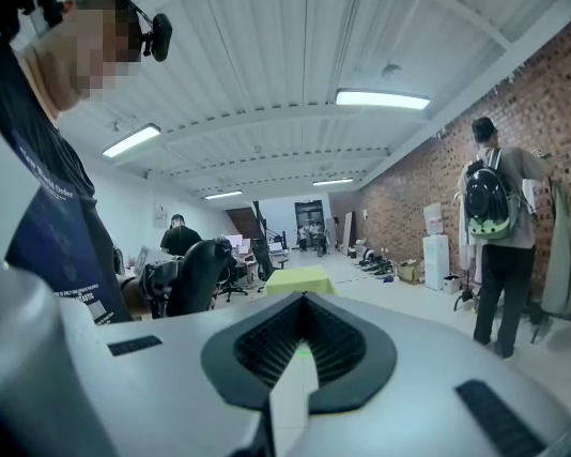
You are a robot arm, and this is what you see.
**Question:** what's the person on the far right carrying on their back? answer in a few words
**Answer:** a black and green backpack

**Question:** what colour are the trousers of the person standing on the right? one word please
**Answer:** black

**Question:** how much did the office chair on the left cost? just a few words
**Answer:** can't tell from the photo

**Question:** Along the viewing direction, how far away is the surface at (409,110)?
**Answer:** ~6 feet

**Question:** Of the two, the surface at (256,285) and the table at (298,282), which is closest to the camera?
**Answer:** The table at (298,282)

